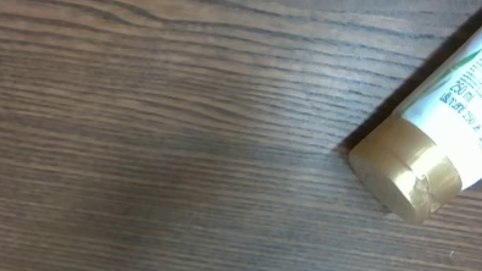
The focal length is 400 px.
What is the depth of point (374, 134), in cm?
18.7
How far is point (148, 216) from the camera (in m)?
0.23
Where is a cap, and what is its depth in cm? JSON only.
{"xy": [403, 166], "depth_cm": 17.1}
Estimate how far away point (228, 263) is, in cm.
22.8
